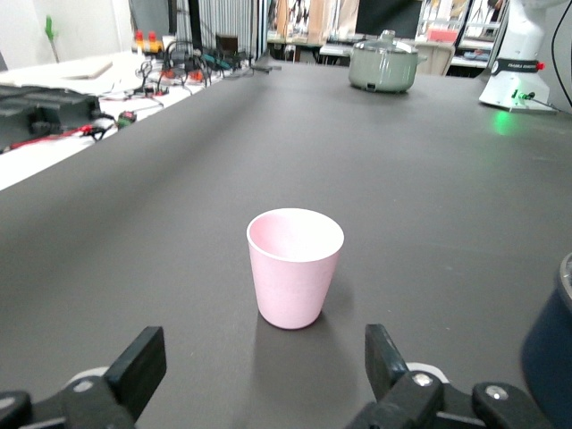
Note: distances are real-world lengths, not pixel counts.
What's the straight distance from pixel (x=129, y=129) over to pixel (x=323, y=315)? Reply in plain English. About 62 centimetres, straight-line.
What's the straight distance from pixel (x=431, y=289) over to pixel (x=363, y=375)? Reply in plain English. About 13 centimetres, straight-line.
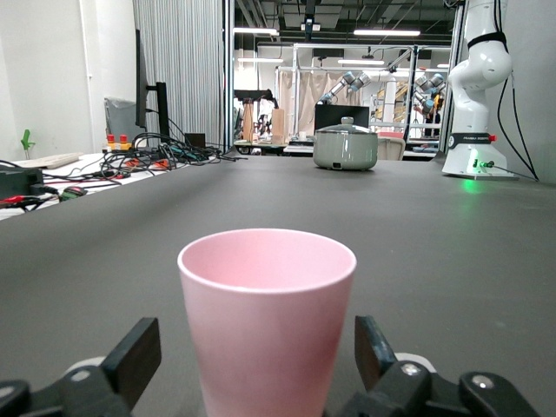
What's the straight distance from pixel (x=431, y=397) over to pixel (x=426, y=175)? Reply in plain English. About 119 centimetres, straight-line.
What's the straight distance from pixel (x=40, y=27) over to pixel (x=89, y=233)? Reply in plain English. About 280 centimetres, straight-line.
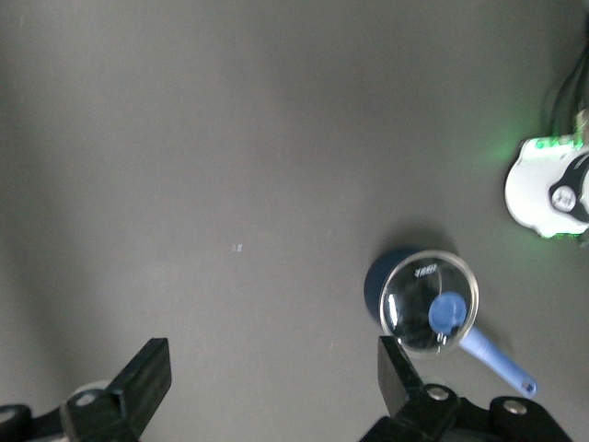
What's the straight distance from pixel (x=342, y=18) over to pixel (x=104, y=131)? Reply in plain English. About 42 centimetres, straight-line.
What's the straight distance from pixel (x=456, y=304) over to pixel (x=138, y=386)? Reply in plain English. About 49 centimetres, straight-line.
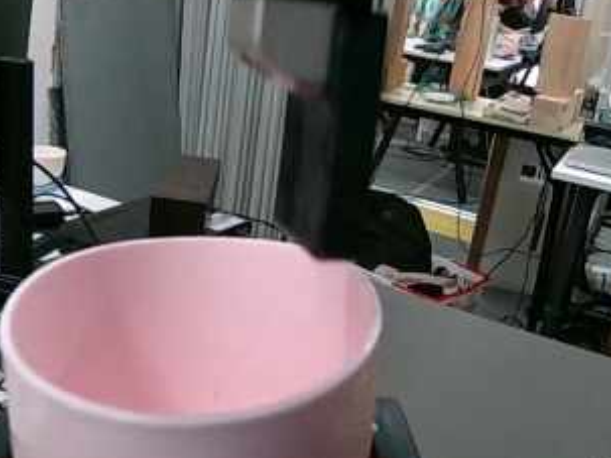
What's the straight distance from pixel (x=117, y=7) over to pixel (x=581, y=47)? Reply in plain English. About 144 centimetres, straight-line.
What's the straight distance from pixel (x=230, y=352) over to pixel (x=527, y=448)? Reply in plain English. About 78 centimetres, straight-line.
